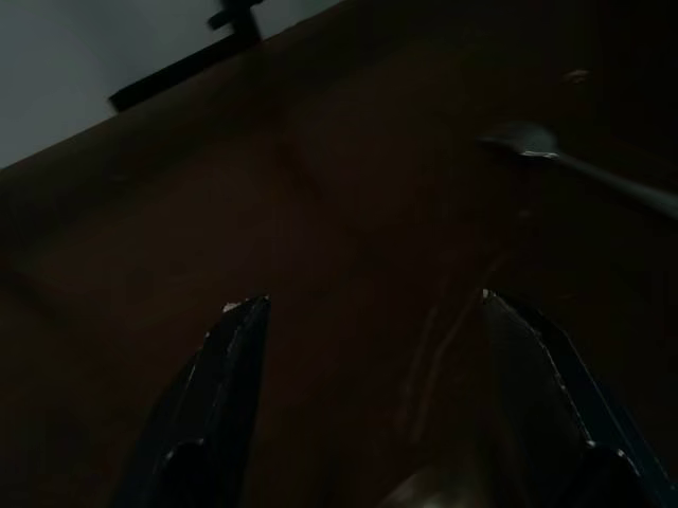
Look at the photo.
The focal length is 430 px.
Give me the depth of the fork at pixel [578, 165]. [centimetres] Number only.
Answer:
25.6
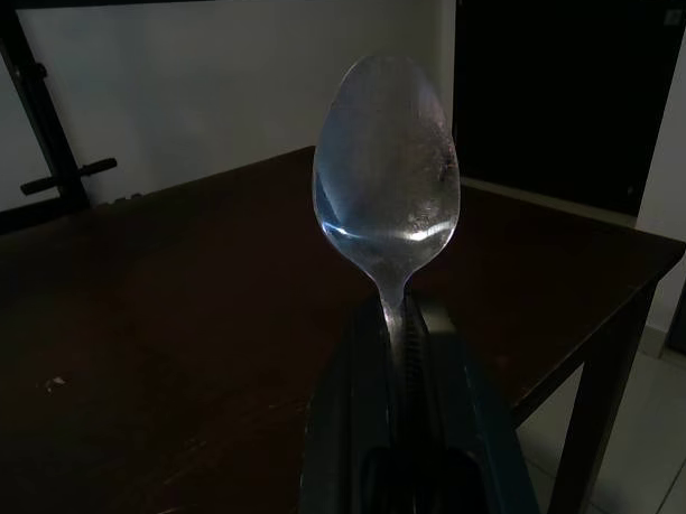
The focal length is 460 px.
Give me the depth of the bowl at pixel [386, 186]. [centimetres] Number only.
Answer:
11.8
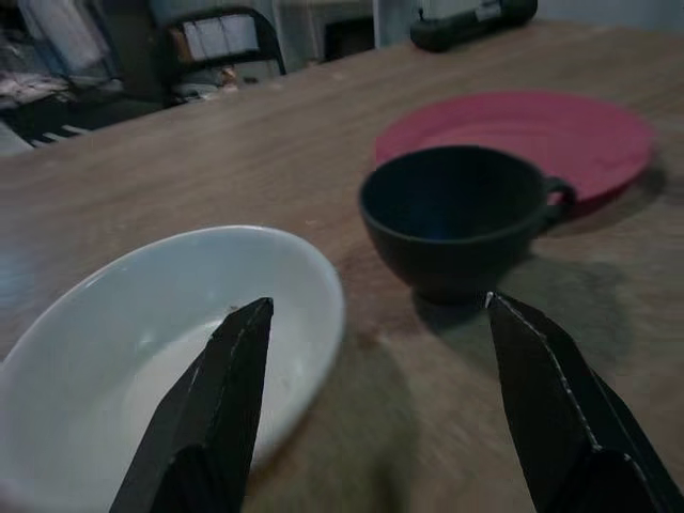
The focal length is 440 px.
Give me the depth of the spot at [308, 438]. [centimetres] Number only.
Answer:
19.0
